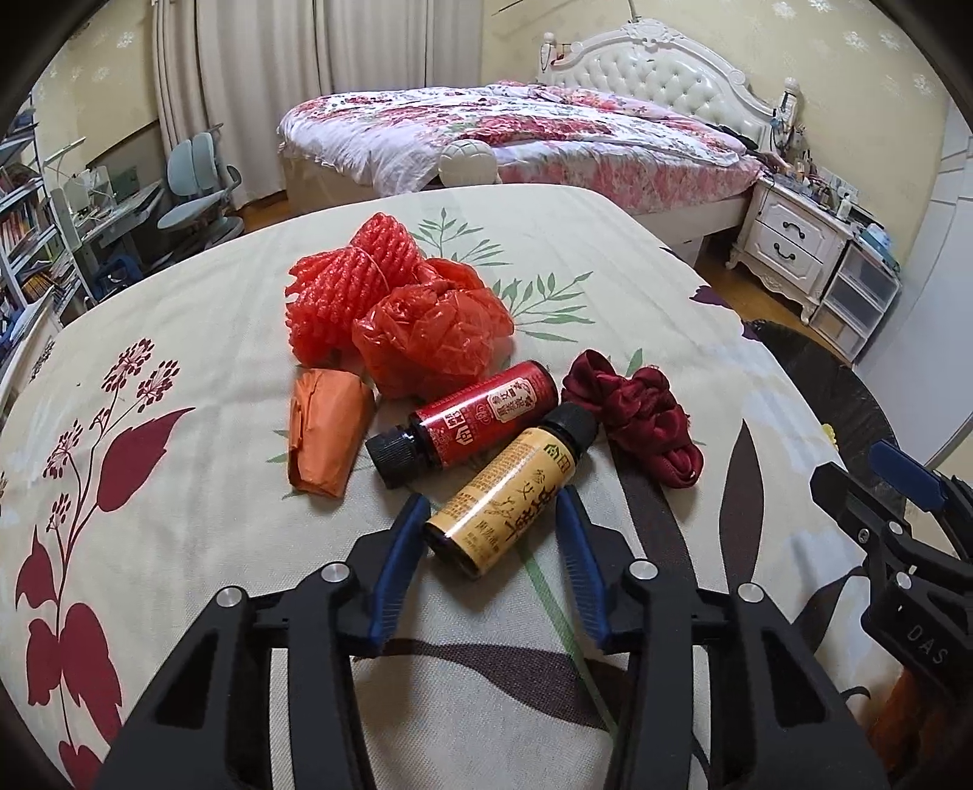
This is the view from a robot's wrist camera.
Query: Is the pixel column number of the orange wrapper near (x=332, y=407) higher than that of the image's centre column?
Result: No.
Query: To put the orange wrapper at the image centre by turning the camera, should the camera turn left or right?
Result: Left.
